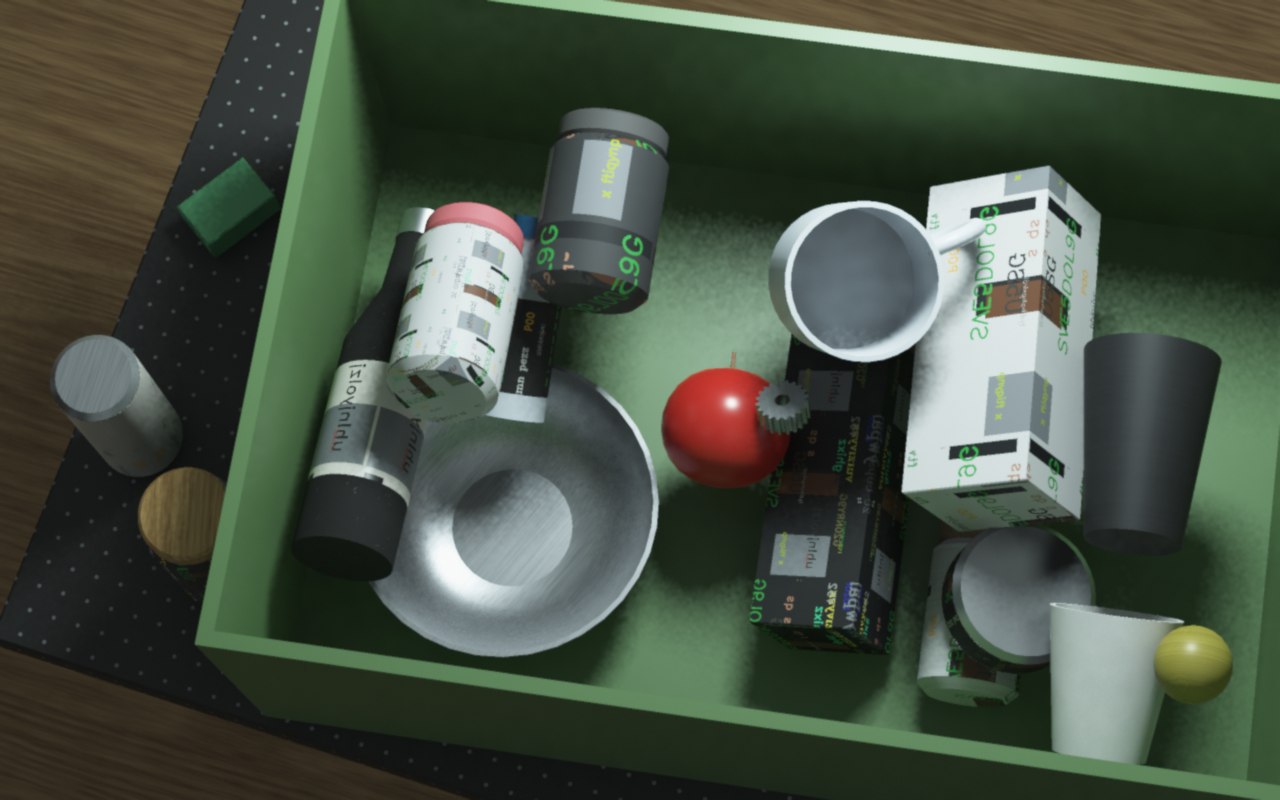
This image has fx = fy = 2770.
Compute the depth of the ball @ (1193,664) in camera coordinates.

about 1.50 meters

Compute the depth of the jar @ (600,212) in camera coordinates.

about 1.59 meters

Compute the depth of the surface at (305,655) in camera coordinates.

about 1.48 meters

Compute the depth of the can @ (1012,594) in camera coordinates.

about 1.60 meters

